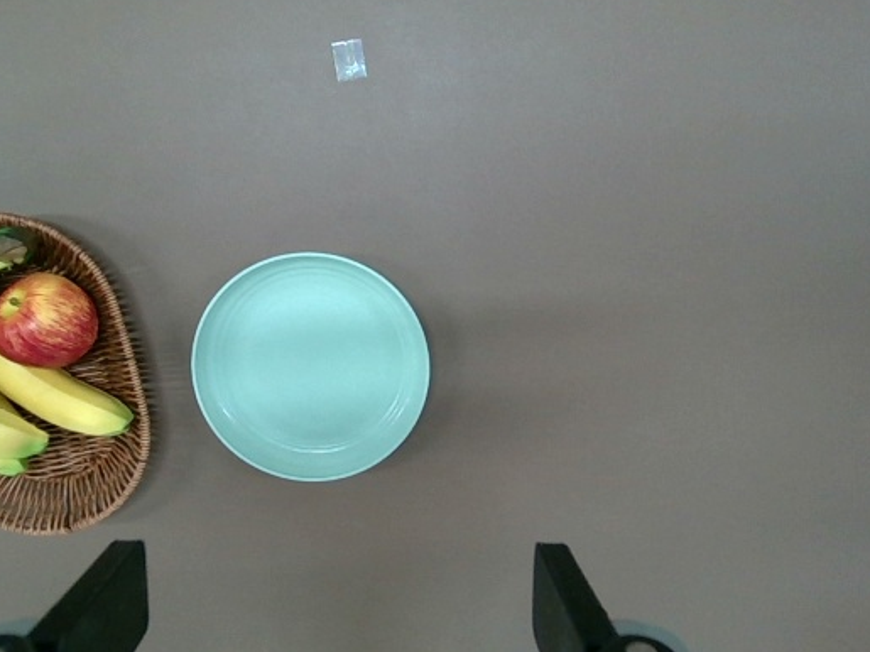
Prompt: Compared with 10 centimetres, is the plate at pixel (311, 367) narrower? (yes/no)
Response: no

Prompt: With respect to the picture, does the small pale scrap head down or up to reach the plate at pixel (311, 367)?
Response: down

